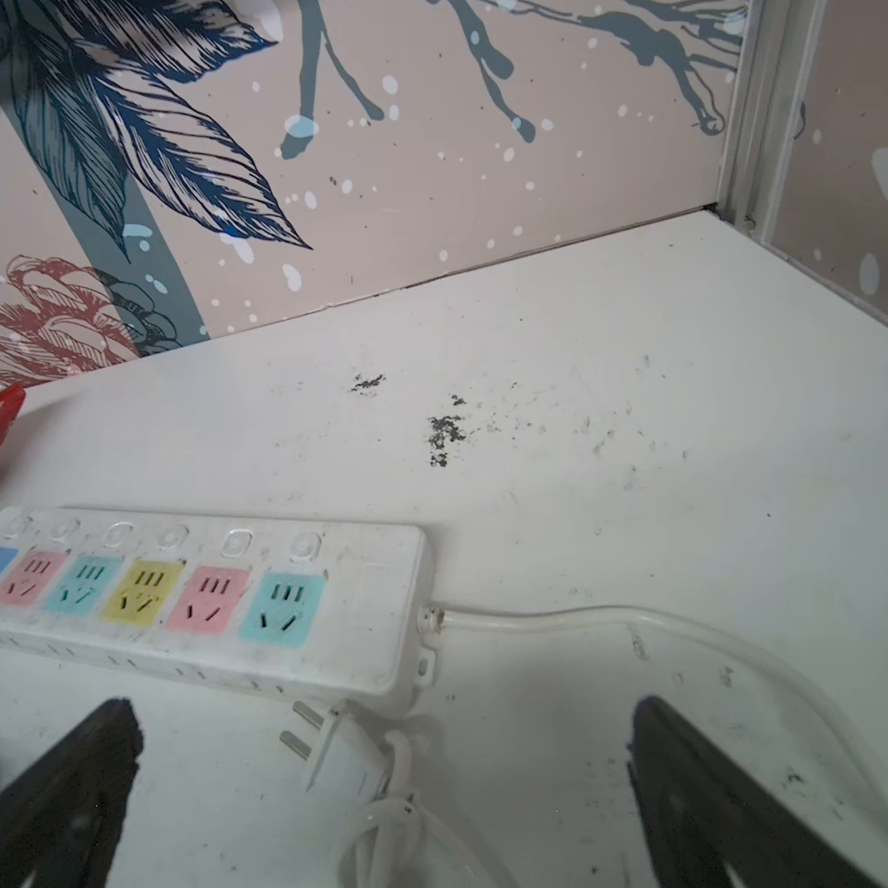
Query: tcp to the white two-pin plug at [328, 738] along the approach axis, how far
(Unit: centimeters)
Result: around 5.9 cm
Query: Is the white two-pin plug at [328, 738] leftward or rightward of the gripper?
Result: left
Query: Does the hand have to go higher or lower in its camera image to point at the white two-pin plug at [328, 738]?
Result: down
